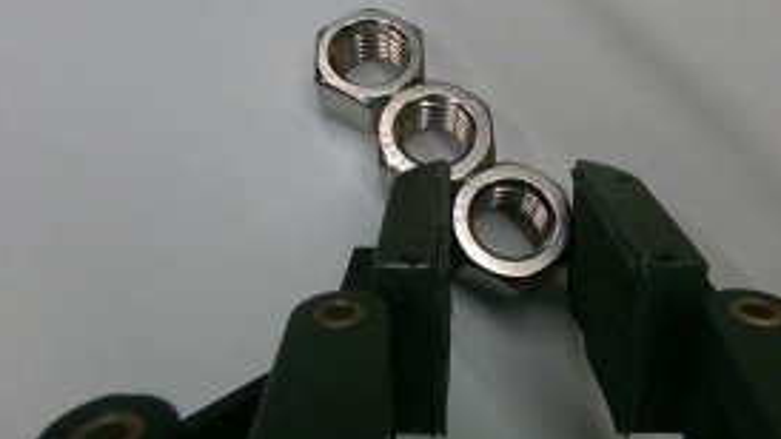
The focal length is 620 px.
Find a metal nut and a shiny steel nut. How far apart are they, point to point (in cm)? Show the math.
Metal nut: pixel (428, 106), depth ≈ 10.3 cm
Shiny steel nut: pixel (366, 38), depth ≈ 12.7 cm
Gap across the image ≈ 2.2 cm
Depth gap = 12.7 - 10.3 = 2.4 cm
Distance = √(gap across the image² + depth gap²) = √(2.2² + 2.4²) = 3.3 cm
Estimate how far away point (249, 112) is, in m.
0.122
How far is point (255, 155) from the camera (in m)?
0.118
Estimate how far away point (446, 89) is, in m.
0.102
